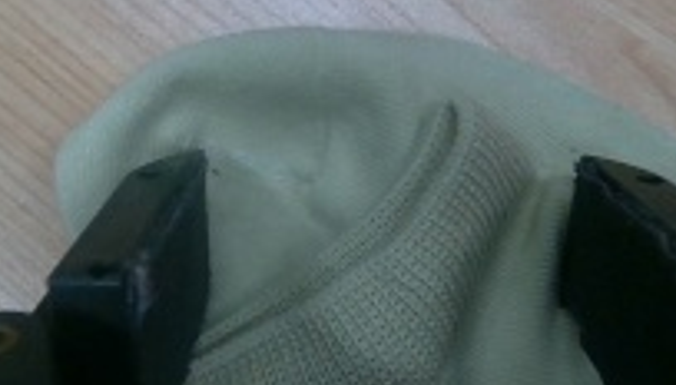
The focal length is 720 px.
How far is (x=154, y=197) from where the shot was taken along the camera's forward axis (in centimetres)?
7.9

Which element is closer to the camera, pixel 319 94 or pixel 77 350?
pixel 77 350

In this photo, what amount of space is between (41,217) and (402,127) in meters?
0.058

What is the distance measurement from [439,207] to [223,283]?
1.12 inches

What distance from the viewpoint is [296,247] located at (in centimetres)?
9.0

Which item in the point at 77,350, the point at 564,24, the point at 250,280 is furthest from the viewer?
the point at 564,24

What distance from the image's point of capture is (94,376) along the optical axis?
66 mm

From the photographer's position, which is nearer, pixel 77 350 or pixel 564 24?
pixel 77 350

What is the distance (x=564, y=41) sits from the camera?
0.390 ft

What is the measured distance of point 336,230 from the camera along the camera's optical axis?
90 mm

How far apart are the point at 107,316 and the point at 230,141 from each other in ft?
0.112

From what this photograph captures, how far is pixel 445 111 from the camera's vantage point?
90 millimetres

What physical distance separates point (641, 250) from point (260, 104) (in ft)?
0.157

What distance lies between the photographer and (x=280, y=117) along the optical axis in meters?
0.093

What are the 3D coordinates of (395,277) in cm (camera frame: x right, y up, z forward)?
(0.7, -1.0, 8.4)

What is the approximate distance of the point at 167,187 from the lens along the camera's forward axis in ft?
0.268

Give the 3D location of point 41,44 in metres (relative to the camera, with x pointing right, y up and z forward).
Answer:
(-0.048, 0.024, 0.114)

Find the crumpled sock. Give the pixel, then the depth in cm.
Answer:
(412, 330), 8.3 cm
